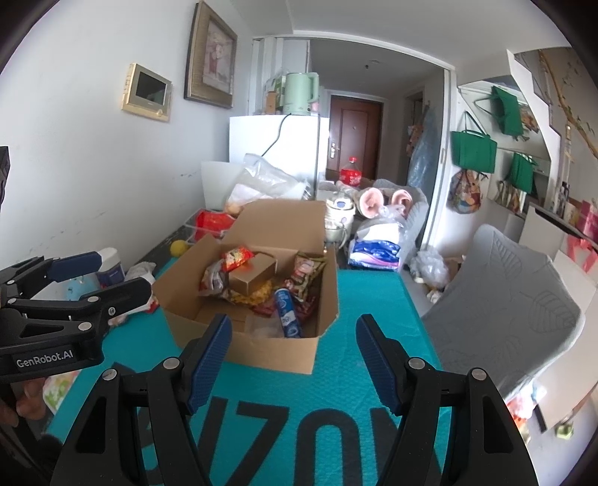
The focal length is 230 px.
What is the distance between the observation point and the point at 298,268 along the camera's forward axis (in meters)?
0.42

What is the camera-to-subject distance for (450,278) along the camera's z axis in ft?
5.23

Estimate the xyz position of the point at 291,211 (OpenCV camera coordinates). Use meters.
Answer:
(-0.007, -0.121, 0.619)

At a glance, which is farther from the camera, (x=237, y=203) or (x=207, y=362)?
(x=237, y=203)

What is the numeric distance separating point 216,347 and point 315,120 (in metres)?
1.14

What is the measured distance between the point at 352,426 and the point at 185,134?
1.03 meters

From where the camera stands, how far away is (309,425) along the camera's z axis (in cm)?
23.8

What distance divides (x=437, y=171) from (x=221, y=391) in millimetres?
2078

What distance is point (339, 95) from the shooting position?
10.147 feet

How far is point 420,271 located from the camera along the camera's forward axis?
181.0 centimetres

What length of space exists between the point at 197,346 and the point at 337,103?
13.532 feet

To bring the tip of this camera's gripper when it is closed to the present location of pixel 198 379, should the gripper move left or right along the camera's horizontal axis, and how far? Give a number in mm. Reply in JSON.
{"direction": "left", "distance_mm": 37}

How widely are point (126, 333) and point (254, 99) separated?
173.4 centimetres

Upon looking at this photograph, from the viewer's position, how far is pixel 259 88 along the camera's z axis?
1387mm

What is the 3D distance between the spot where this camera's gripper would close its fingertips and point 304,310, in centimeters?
28.9

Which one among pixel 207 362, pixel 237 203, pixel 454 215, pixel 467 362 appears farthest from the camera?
pixel 454 215

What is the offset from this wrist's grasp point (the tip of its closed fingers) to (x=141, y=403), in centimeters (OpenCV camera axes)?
(-6.0, 2.1, -6.8)

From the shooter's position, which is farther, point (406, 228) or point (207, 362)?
point (406, 228)

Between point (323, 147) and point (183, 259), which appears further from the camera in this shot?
point (323, 147)

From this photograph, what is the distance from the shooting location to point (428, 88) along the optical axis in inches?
62.65

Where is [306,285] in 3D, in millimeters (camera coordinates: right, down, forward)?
(23, 54, 411)

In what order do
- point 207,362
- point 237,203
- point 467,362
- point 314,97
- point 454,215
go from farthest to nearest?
point 454,215 → point 314,97 → point 237,203 → point 467,362 → point 207,362

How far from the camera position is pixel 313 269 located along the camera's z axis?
0.41 meters

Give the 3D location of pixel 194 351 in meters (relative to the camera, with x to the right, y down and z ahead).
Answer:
(-0.042, 0.040, 0.084)

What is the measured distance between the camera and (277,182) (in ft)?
2.14

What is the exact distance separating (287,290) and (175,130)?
74.4 cm

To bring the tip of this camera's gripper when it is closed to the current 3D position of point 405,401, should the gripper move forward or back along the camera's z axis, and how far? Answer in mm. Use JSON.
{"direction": "back", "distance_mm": 67}
